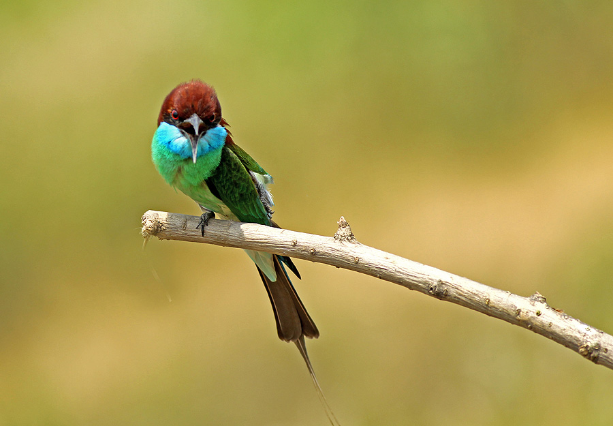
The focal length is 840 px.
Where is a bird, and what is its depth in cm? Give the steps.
Position in the image: (227, 196)
Endpoints: (173, 90), (334, 422)
Apparent size = √((334 − 173)² + (422 − 90)²) = 369 px
Physical size ≈ 17.5 cm
Depth = focal length × physical size / apparent size = 840 × 17.5 / 369 = 39.8 cm
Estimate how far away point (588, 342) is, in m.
0.32
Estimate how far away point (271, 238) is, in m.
0.37
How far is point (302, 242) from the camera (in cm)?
35.8
